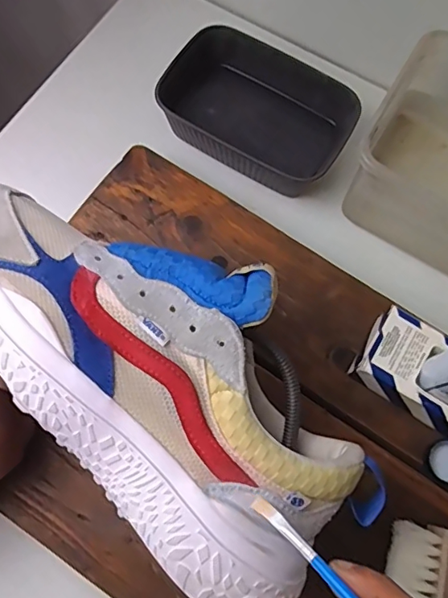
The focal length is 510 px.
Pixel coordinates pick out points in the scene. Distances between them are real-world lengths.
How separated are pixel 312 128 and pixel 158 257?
0.877 ft

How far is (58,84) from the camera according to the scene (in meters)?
0.510

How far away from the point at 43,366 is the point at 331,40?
1.467 feet

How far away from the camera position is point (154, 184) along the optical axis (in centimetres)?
42.3

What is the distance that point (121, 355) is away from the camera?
0.881ft

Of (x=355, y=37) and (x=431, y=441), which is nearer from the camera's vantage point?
(x=431, y=441)

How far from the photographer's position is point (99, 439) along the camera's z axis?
259mm

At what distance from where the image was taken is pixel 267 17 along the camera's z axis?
0.525 metres

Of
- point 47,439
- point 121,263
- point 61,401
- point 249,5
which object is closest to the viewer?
point 61,401

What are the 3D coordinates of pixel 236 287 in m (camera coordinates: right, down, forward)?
(0.007, -0.006, 0.277)

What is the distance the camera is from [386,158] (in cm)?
46.6

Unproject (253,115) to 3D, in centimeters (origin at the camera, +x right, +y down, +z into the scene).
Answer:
(3.0, -18.2, 50.2)

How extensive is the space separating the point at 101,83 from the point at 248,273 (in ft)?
1.223

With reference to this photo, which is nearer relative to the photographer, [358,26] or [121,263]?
[121,263]

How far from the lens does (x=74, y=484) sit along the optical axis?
1.158 feet

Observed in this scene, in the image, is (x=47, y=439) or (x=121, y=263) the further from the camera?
(x=47, y=439)

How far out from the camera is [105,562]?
0.341 metres

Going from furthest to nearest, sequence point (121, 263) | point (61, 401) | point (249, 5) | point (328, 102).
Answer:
point (249, 5) > point (328, 102) > point (121, 263) > point (61, 401)

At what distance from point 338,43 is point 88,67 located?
26.0 cm

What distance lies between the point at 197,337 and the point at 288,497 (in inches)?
3.77

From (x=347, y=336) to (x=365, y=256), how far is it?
0.109 metres

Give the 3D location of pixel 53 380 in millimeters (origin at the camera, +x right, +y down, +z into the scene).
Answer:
(-84, 40, 252)

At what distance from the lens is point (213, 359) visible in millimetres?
273
